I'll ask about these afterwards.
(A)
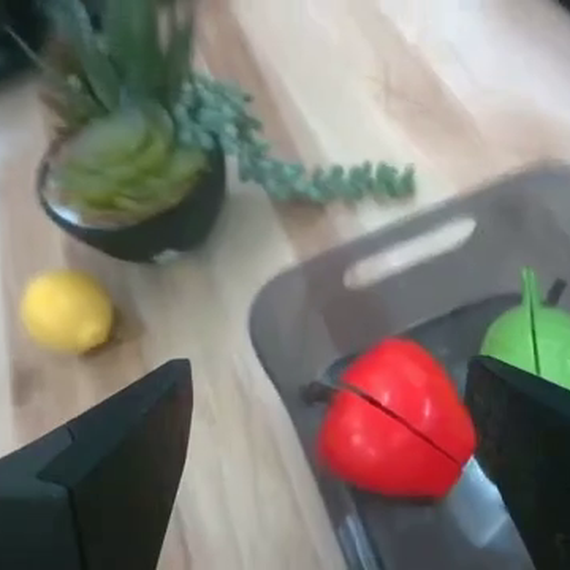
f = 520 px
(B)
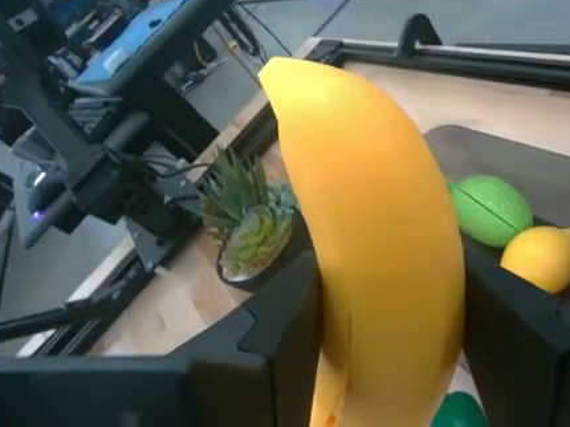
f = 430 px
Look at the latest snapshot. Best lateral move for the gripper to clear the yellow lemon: left.
